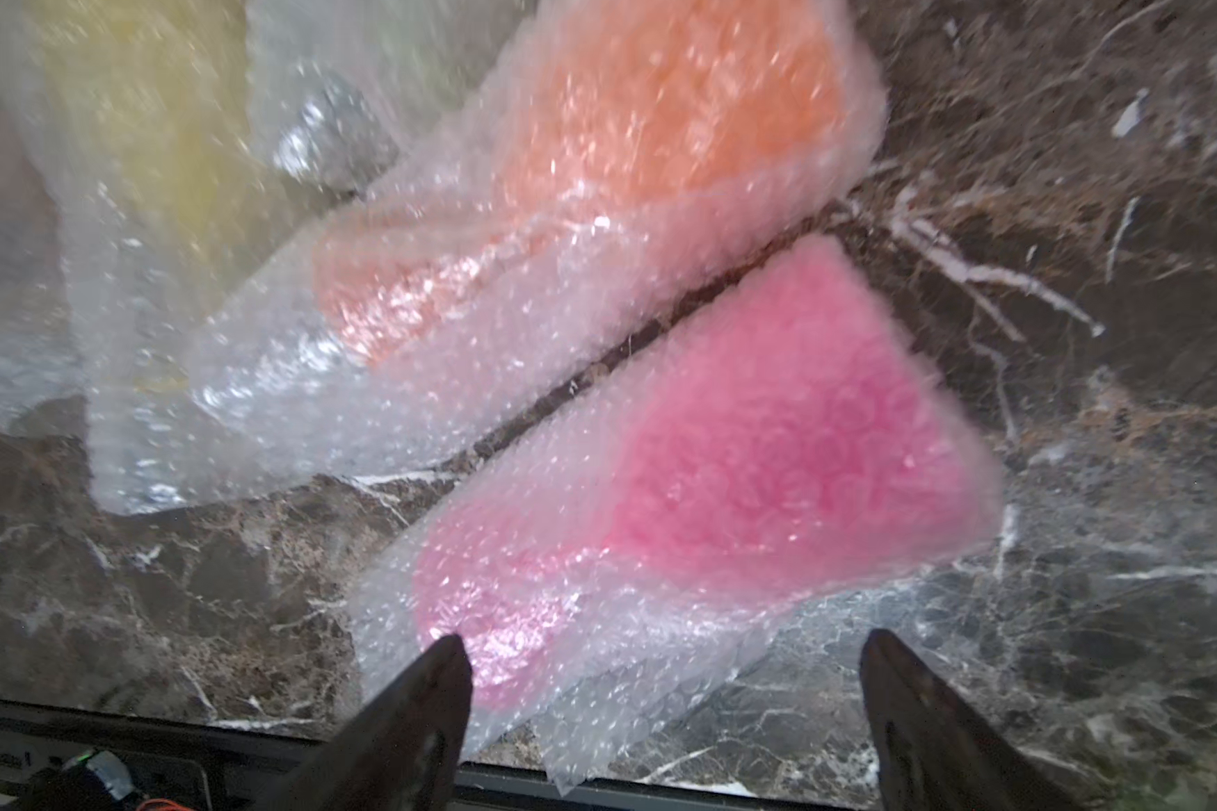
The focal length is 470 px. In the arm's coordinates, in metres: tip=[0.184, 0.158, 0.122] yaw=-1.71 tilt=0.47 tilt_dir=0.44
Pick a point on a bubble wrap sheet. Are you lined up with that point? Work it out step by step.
Bubble wrap sheet: at (122, 53)
Where the gripper would land: (739, 495)
Gap right in the picture ≈ -0.213 m
Gap up in the picture ≈ 0.158 m
Picture right, in the arm's axes = (cos(yaw), sin(yaw)) = (cos(-1.71), sin(-1.71)) = (-0.139, -0.990)
Picture up, in the arm's axes = (-sin(yaw), cos(yaw)) = (0.990, -0.139)
Move = gap right × picture right + gap up × picture up = -0.213 × (-0.139, -0.990) + 0.158 × (0.990, -0.139) = (0.186, 0.189) m
Target = tip + move = (0.184, 0.158) + (0.186, 0.189) = (0.370, 0.347) m
Distance to move = √(0.186² + 0.189²) = 0.265 m
Lined up (within 0.02 m)? 0.265 ≥ 0.02, so no
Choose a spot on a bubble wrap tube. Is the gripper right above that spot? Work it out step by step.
Bubble wrap tube: at (572, 552)
Where the gripper would land: (739, 495)
Gap right in the picture ≈ -0.040 m
Gap up in the picture ≈ 0.003 m
Picture right, in the arm's axes = (cos(yaw), sin(yaw)) = (cos(-1.71), sin(-1.71)) = (-0.139, -0.990)
Picture up, in the arm's axes = (-sin(yaw), cos(yaw)) = (0.990, -0.139)
Move = gap right × picture right + gap up × picture up = -0.040 × (-0.139, -0.990) + 0.003 × (0.990, -0.139) = (0.009, 0.039) m
Target = tip + move = (0.184, 0.158) + (0.009, 0.039) = (0.193, 0.197) m
Distance to move = √(0.009² + 0.039²) = 0.040 m
Lined up (within 0.02 m)? 0.040 ≥ 0.02, so no
